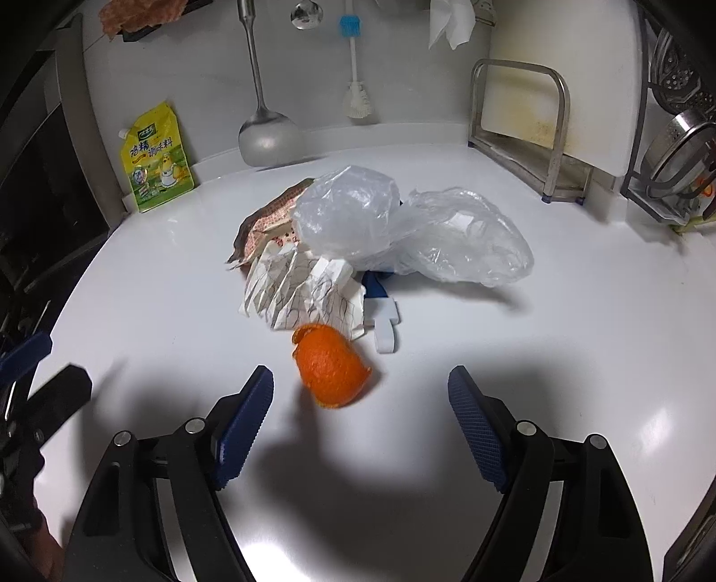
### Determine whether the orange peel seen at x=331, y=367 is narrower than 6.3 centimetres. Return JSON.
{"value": true}

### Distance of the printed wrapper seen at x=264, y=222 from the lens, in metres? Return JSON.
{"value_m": 0.185}

